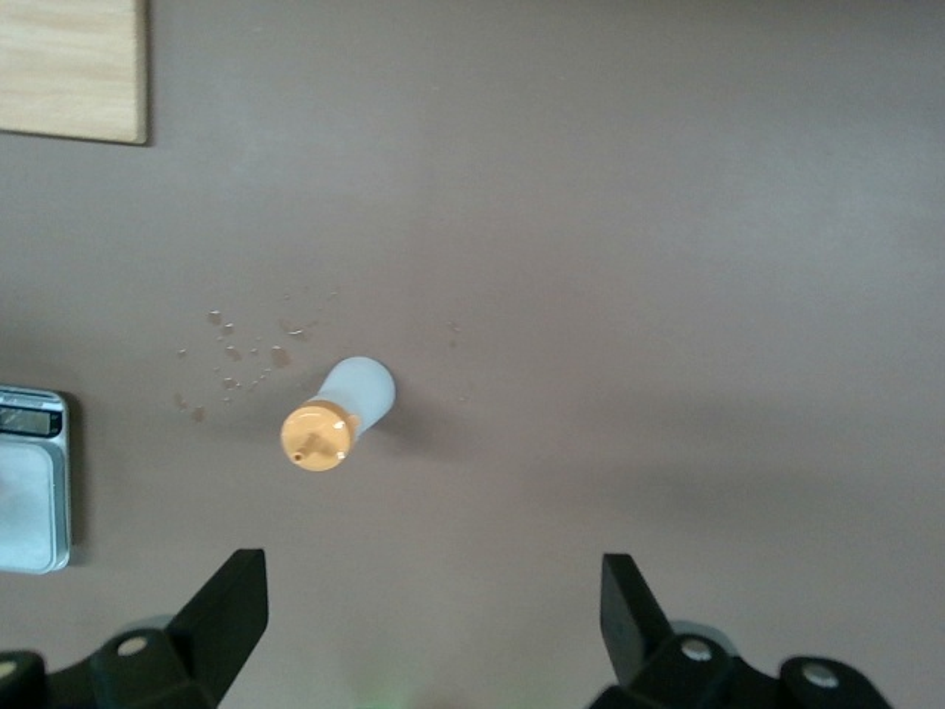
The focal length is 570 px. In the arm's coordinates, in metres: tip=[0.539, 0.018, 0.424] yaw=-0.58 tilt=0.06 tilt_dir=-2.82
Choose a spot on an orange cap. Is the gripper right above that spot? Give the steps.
Orange cap: at (318, 437)
Going straight down, the gripper lands at: (476, 347)
Gap right in the picture: about -0.118 m
Gap up in the picture: about -0.045 m
Picture right, in the arm's axes = (cos(yaw), sin(yaw)) = (cos(-0.58), sin(-0.58)) = (0.836, -0.548)
Picture up, in the arm's axes = (-sin(yaw), cos(yaw)) = (0.548, 0.836)
Move = gap right * picture right + gap up * picture up = -0.118 * (0.836, -0.548) + (-0.045) * (0.548, 0.836) = (-0.123, 0.027) m
New position = tip + move = (0.539, 0.018) + (-0.123, 0.027) = (0.416, 0.045) m
Length of the move = sqrt((-0.123)^2 + 0.027^2) = 0.126 m
Lined up (within 0.02 m)? 0.126 >= 0.02, so no
